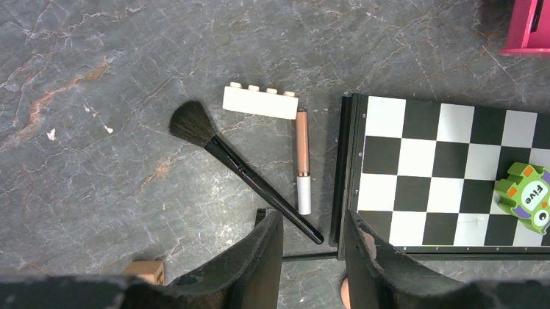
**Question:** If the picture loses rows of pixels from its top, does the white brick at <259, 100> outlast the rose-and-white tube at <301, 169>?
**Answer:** no

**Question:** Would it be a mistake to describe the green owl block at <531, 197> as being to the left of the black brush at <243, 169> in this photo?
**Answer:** yes

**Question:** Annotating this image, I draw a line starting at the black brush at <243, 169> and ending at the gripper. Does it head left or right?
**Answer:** right

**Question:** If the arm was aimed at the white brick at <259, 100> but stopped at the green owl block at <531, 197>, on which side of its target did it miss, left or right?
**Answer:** right

